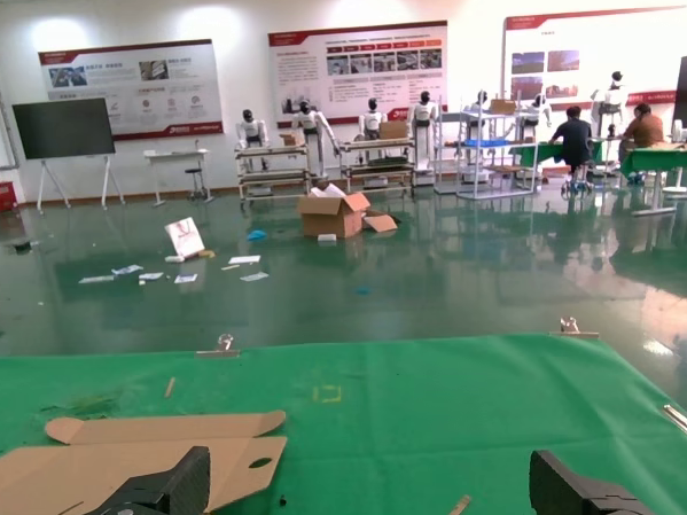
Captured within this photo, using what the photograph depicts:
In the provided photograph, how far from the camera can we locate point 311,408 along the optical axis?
59.1 cm

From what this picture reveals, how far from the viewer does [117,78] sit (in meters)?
6.536

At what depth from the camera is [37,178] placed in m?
6.716

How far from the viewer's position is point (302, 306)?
9.968ft

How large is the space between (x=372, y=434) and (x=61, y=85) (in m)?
7.691

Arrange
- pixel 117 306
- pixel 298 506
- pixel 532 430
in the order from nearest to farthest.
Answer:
pixel 298 506, pixel 532 430, pixel 117 306

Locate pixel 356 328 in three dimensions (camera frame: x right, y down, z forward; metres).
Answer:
(0.076, 0.430, 2.711)

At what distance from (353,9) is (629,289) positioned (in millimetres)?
5517

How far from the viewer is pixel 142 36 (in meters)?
6.458

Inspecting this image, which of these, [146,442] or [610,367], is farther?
[610,367]

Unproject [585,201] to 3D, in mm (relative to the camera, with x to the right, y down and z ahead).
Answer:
(3240, -752, 6001)

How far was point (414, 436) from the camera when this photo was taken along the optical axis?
525 millimetres

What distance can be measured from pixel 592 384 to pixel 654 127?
6.375 m

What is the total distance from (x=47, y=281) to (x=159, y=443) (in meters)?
3.916

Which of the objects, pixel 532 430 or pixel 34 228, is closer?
pixel 532 430

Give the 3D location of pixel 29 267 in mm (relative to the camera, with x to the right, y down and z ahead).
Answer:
(-2902, 95, 4103)

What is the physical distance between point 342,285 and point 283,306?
0.558 m

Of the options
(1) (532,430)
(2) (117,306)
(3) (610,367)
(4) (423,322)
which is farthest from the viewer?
(2) (117,306)

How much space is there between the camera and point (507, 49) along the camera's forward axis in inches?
257.14

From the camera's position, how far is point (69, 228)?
18.359 ft

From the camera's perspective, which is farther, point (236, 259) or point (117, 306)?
point (236, 259)

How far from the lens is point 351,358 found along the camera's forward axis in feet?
2.351

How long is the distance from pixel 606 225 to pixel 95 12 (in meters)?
7.196
